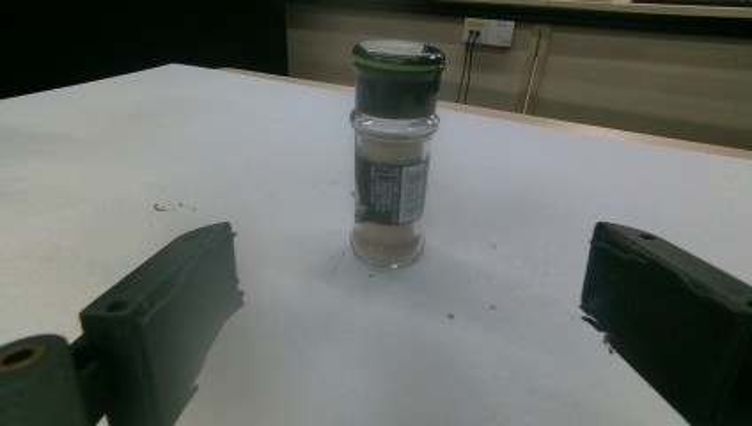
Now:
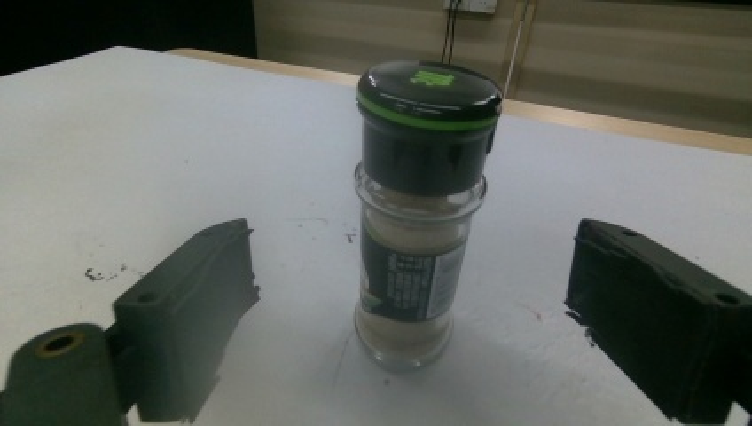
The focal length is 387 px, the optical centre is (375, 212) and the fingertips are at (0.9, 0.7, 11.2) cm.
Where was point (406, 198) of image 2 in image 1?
[383, 122]
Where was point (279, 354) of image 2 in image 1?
[292, 257]
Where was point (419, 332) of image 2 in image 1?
[395, 236]
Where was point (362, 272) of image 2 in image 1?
[356, 195]
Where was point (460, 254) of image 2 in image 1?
[423, 171]
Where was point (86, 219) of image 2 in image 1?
[152, 175]
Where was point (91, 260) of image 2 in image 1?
[157, 199]
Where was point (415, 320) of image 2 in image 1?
[391, 223]
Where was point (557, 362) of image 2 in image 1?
[502, 273]
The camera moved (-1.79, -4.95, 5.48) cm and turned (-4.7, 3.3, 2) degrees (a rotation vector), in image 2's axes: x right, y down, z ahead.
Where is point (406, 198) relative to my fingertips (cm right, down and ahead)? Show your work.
In image 1: (383, 122)
Lens distortion: small
Without the rotation = (383, 122) rotated by (4.7, -3.3, -2) degrees = (357, 88)
Parallax in y = 88 - 198 = -110 px
Pixels from centre = 88 - 212 = -124 px
Depth = (focal length * move down - pixels from centre * move ahead) / parallax = (387 * (-4.95) - (-124) * 5.48) / (-110) = (-1915.65 - (-679.52)) / (-110) = -1236.13 / (-110) = 11.2 cm
Right of the camera = (x - centre x) * depth / focal length = (406 - 375) * 11.2 / 387 = 0.9 cm
Down from the camera = (y - centre y) * depth / focal length = (198 - 212) * 11.2 / 387 = -0.4 cm
From the fingertips = (right, down, depth) - fingertips = (0.9, -0.4, 11.2) - (0.9, 0.7, 11.2) = (0.0, -1.1, 0.0) cm
Would closing now pinch that exact spot? maybe
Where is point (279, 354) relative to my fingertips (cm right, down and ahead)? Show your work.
In image 1: (292, 257)
Lens distortion: small
Without the rotation = (292, 257) rotated by (4.7, -3.3, -2) degrees = (270, 229)
Parallax in y = 229 - 354 = -125 px
Pixels from centre = 229 - 212 = 17 px
Depth = (focal length * move down - pixels from centre * move ahead) / parallax = (387 * (-4.95) - 17 * 5.48) / (-125) = (-1915.65 - 93.16) / (-125) = -2008.81 / (-125) = 16.1 cm
Right of the camera = (x - centre x) * depth / focal length = (279 - 375) * 16.1 / 387 = -4.0 cm
Down from the camera = (y - centre y) * depth / focal length = (354 - 212) * 16.1 / 387 = 5.9 cm
From the fingertips = (right, down, depth) - fingertips = (-4.0, 5.9, 16.1) - (0.9, 0.7, 11.2) = (-4.9, 5.2, 4.9) cm
Would closing now pinch that exact spot? no
